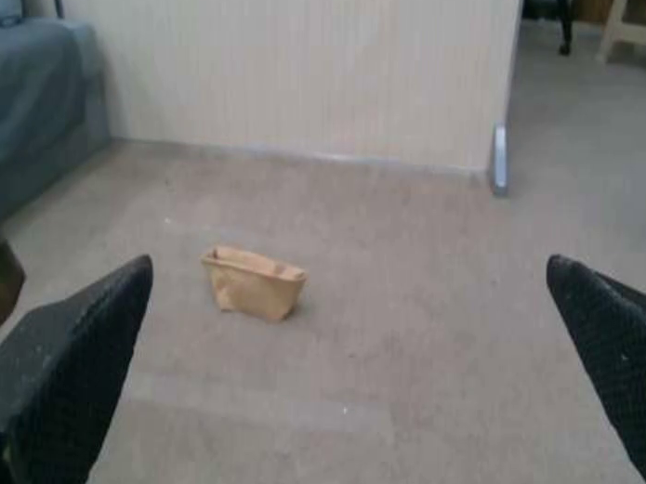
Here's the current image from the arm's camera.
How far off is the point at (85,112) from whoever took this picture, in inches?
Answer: Looking through the camera, the point at (85,112) is about 53.0 inches away.
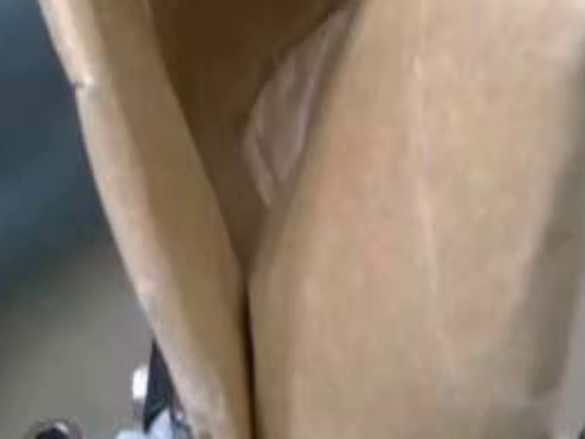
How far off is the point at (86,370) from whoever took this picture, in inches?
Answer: Looking through the camera, the point at (86,370) is about 30.1 inches away.
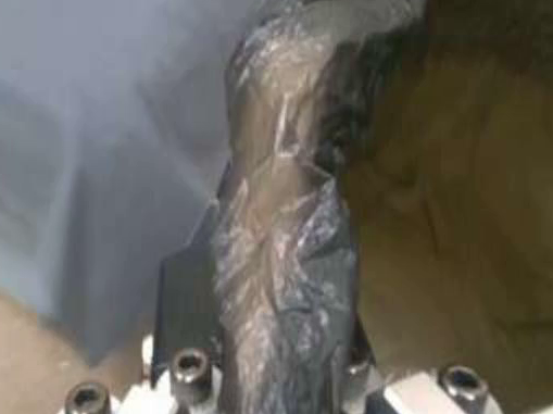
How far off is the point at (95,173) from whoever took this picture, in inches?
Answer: Looking through the camera, the point at (95,173) is about 15.2 inches away.
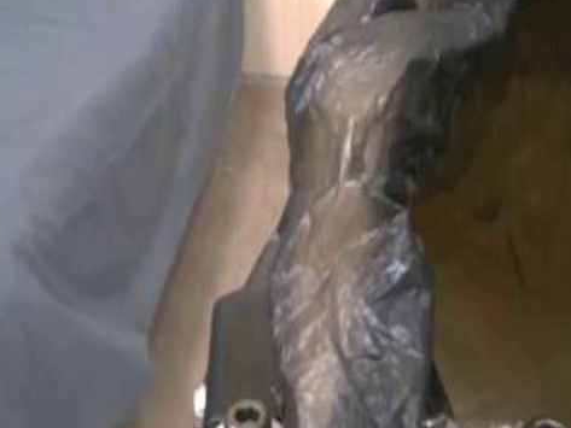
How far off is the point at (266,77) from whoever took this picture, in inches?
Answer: Looking through the camera, the point at (266,77) is about 47.2 inches away.
